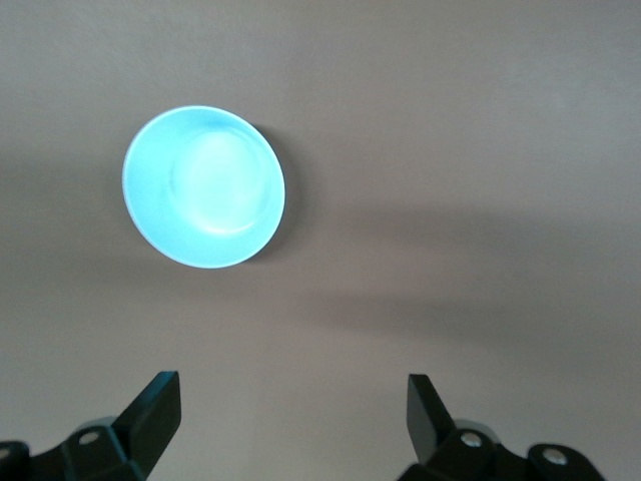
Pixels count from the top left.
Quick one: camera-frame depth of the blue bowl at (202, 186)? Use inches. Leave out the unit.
12.7
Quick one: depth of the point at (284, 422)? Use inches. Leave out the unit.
15.5
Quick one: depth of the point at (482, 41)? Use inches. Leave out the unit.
11.4
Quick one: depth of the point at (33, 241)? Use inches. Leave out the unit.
13.6
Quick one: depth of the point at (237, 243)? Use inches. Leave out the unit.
12.6
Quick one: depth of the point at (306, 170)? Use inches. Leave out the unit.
12.7
